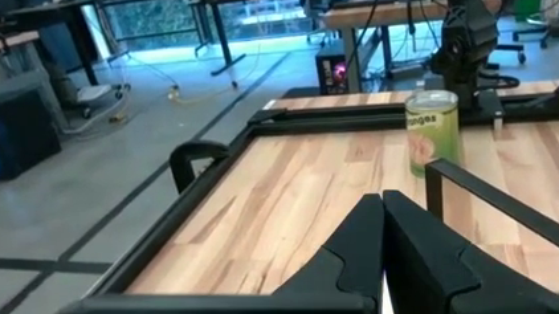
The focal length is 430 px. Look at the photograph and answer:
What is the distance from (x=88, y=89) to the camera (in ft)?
14.061

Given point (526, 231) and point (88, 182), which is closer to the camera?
point (526, 231)

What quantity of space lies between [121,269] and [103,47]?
5.601m

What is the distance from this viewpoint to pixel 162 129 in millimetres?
3598

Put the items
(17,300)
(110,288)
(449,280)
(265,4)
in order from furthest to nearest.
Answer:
(265,4) > (17,300) > (110,288) > (449,280)

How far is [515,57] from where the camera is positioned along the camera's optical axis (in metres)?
3.363

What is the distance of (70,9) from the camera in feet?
14.142

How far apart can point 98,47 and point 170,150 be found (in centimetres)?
300.4

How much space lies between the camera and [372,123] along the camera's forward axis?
2.362 feet

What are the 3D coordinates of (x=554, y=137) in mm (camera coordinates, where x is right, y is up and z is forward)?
(399, 28, 573)

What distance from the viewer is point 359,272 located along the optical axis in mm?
65

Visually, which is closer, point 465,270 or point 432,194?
point 465,270

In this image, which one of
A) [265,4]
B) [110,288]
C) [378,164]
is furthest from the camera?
[265,4]

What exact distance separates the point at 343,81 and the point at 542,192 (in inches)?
87.78

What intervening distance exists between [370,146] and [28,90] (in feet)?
11.060

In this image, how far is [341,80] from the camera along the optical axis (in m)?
2.650

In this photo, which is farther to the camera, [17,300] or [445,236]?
[17,300]

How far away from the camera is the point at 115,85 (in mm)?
4448

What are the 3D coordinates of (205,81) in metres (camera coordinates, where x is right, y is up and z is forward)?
(-0.758, 0.803, 4.655)

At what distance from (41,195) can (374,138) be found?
2.758m

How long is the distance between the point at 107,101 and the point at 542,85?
426.4cm

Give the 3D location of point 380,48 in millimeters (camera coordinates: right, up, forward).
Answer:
(757, 810, 3098)

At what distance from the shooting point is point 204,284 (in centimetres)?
46.6
